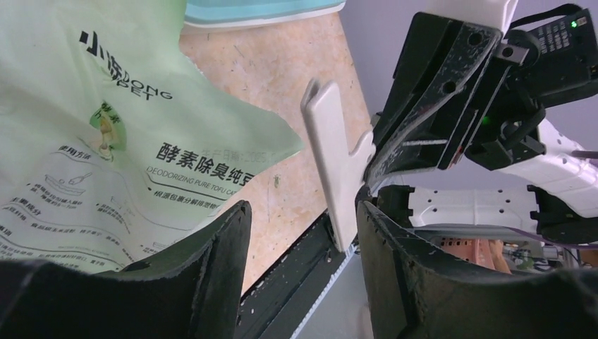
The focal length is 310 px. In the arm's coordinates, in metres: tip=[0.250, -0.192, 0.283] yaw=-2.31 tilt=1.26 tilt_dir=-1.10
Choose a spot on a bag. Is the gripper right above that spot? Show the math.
Bag: pixel (133, 146)
Spot straight below the gripper: (195, 219)
Offset right in the image ≈ -0.056 m
Offset up in the image ≈ 0.036 m
Image right, in the arm's axes = (cos(yaw), sin(yaw)) = (cos(-2.31), sin(-2.31)) = (-0.674, -0.739)
Image up, in the arm's axes = (-sin(yaw), cos(yaw)) = (0.739, -0.674)
Move = offset right × image right + offset up × image up = -0.056 × (-0.674, -0.739) + 0.036 × (0.739, -0.674) = (0.064, 0.017) m
New position = tip + move = (0.250, -0.192) + (0.064, 0.017) = (0.314, -0.175) m
Distance to move = √(0.064² + 0.017²) = 0.066 m
Lined up (within 0.02 m)? 0.066 ≥ 0.02, so no
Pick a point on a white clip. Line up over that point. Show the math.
White clip: pixel (341, 165)
Spot straight below the gripper: (195, 219)
Offset right in the image ≈ 0.014 m
Offset up in the image ≈ 0.022 m
Image right, in the arm's axes = (cos(yaw), sin(yaw)) = (cos(-2.31), sin(-2.31)) = (-0.674, -0.739)
Image up, in the arm's axes = (-sin(yaw), cos(yaw)) = (0.739, -0.674)
Move = offset right × image right + offset up × image up = 0.014 × (-0.674, -0.739) + 0.022 × (0.739, -0.674) = (0.007, -0.025) m
New position = tip + move = (0.250, -0.192) + (0.007, -0.025) = (0.257, -0.217) m
Distance to move = √(0.007² + (-0.025)²) = 0.026 m
Lined up before moving (within 0.02 m)? 0.026 ≥ 0.02, so no
